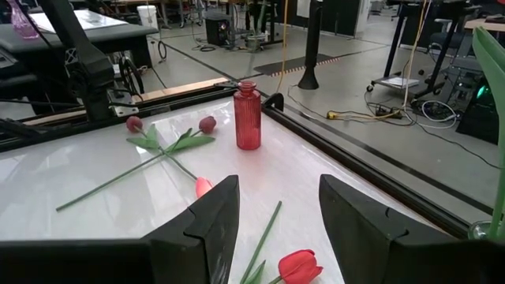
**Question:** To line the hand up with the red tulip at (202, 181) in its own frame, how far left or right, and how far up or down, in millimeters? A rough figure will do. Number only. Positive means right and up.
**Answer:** [-92, -133]

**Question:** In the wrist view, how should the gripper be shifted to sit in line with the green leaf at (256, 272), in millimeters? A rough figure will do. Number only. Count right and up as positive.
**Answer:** [-10, -193]

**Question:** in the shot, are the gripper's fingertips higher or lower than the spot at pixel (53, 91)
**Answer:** lower

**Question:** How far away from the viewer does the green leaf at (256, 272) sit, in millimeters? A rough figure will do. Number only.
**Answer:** 301

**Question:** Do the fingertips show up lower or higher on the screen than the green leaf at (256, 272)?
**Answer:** higher

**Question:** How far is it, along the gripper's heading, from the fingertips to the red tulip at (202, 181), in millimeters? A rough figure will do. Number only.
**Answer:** 246

